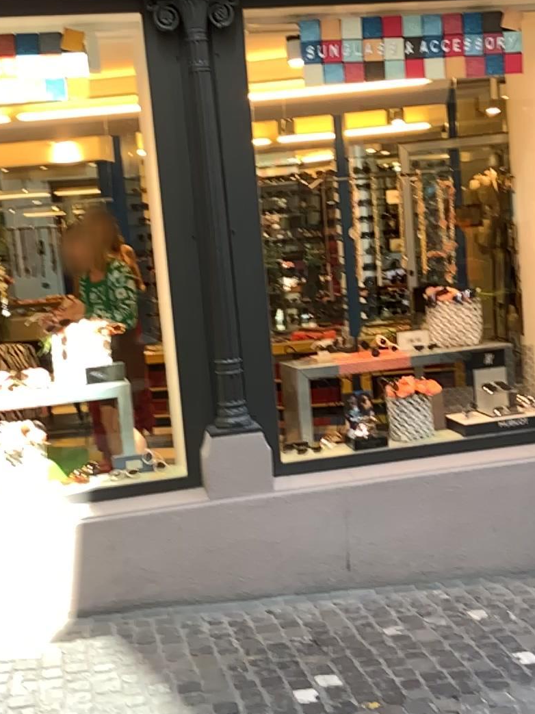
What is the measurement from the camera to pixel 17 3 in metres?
4.64

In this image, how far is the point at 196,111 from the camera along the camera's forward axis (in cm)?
485

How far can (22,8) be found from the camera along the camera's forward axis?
4.70 metres

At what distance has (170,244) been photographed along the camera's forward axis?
4965mm

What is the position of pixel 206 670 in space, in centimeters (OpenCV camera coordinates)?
(-23, 122, 430)

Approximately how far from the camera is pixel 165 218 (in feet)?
16.3

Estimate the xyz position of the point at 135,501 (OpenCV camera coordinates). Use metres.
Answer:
(-0.59, 0.65, 4.96)

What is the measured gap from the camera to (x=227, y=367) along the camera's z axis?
501 cm

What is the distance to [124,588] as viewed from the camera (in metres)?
5.00

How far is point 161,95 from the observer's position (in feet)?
15.9

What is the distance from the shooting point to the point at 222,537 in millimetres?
5007

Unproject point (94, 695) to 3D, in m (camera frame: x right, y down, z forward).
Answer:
(-0.64, 1.26, 4.13)
